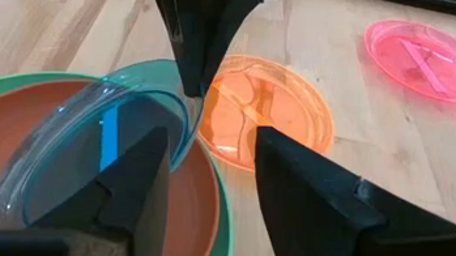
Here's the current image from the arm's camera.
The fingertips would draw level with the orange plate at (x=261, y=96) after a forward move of 31.6 cm.
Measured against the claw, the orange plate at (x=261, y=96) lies right.
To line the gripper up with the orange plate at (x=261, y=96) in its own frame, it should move 8.7 cm right and 12.8 cm down.
